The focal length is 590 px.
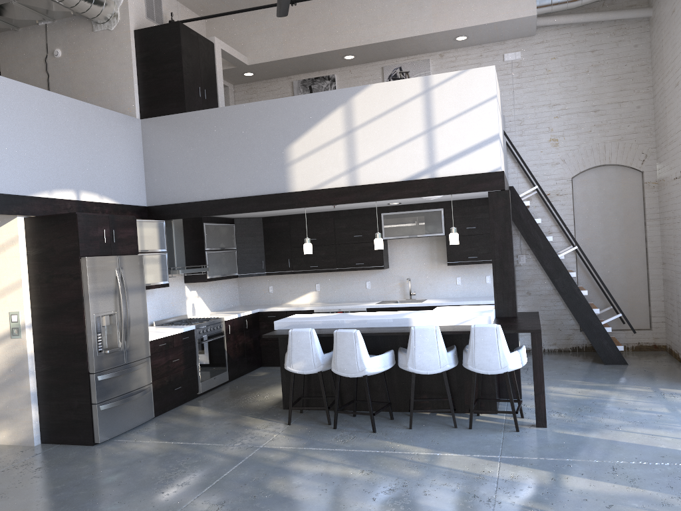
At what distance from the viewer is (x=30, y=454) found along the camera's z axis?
17.6 feet

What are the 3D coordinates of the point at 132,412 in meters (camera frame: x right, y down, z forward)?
(-2.10, 1.49, 5.95)

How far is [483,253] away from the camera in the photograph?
26.9 feet

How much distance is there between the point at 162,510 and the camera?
3.97 m

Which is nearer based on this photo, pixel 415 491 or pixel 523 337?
pixel 415 491

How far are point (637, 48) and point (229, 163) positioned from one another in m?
5.82

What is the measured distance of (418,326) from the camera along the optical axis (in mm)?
5385

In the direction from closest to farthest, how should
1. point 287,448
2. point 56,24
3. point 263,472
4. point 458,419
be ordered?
point 263,472
point 287,448
point 458,419
point 56,24

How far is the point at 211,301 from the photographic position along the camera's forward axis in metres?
8.88

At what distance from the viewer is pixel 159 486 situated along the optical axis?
442cm

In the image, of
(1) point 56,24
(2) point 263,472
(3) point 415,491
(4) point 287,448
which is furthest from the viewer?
(1) point 56,24

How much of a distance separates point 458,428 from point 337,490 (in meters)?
1.63

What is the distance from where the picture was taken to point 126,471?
478 centimetres

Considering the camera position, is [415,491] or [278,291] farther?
[278,291]

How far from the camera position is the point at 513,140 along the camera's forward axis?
8.70m

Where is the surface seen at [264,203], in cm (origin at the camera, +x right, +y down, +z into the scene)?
(-90, -72, 696)

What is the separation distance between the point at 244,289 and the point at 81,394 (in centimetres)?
432

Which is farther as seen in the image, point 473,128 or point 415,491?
point 473,128

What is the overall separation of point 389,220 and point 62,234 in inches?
178

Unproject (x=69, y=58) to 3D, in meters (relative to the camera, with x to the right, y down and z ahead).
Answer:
(-3.55, -2.70, 7.72)

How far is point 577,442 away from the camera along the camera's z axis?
4767mm

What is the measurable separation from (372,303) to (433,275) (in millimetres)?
1014

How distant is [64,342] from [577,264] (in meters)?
6.79
